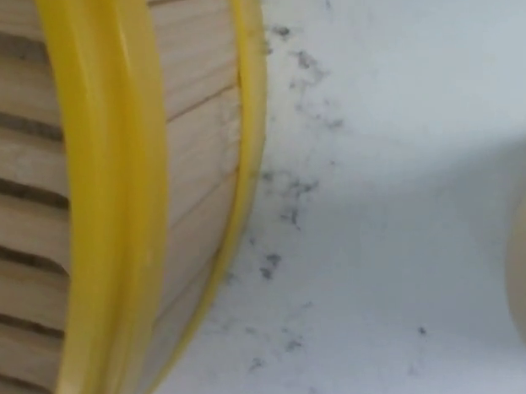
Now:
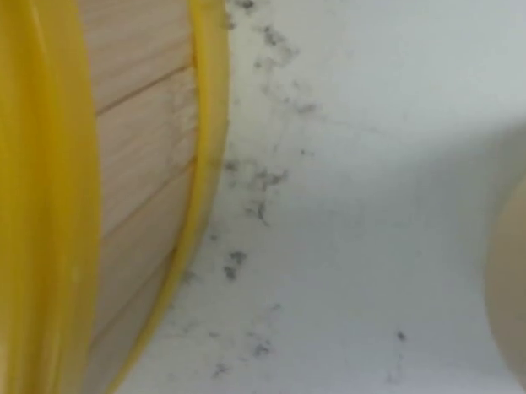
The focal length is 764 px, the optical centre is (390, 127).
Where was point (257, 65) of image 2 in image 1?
[291, 85]
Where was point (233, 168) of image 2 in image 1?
[269, 178]
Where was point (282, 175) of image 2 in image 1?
[313, 184]
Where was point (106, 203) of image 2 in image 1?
[171, 200]
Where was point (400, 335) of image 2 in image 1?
[421, 330]
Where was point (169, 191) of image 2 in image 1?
[217, 195]
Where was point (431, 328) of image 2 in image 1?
[449, 325]
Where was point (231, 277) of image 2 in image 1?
[267, 278]
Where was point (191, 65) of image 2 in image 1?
[236, 84]
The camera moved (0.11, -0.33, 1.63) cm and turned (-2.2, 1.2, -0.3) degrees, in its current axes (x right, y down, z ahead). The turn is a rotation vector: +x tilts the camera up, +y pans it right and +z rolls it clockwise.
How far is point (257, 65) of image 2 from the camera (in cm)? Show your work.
Match in image 1: (291, 85)
Lens distortion: small
Corrected for the turn = (291, 85) rotated by (2.2, -1.2, 0.3) degrees = (275, 55)
Disparity in x = 275 - 257 = 18 px
Pixels from centre = 275 - 390 = -115 px
Depth = (focal length × move right - pixels from centre × move ahead) / disparity = (764 × 0.11 - (-115) × 1.63) / 18 = (84.04 - (-187.45)) / 18 = 271.49 / 18 = 15.1 cm
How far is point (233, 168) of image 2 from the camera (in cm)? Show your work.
Match in image 1: (269, 178)
Lens distortion: small
Corrected for the turn = (269, 178) rotated by (2.2, -1.2, 0.3) degrees = (253, 148)
Disparity in x = 253 - 233 = 20 px
Pixels from centre = 253 - 390 = -137 px
Depth = (focal length × move right - pixels from centre × move ahead) / disparity = (764 × 0.11 - (-137) × 1.63) / 20 = (84.04 - (-223.31)) / 20 = 307.35 / 20 = 15.4 cm
